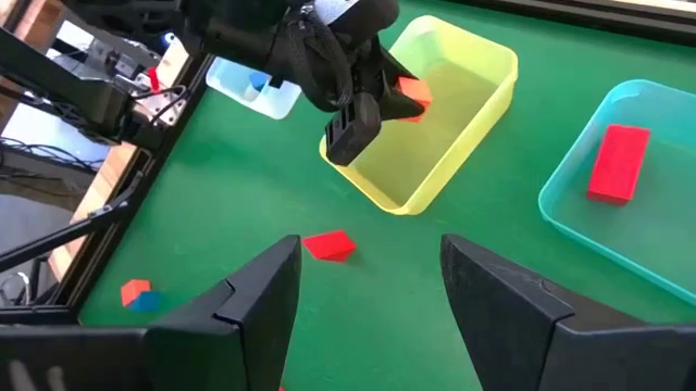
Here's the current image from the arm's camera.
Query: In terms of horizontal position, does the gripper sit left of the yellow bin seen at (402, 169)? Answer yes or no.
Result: Yes
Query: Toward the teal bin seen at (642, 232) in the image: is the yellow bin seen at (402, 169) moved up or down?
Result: Down
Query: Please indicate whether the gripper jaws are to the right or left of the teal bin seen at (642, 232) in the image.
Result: Left
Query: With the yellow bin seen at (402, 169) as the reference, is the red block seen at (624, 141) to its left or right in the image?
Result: Right
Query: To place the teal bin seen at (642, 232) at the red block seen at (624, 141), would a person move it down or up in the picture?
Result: Up
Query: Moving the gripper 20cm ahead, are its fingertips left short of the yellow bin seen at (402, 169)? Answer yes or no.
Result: Yes
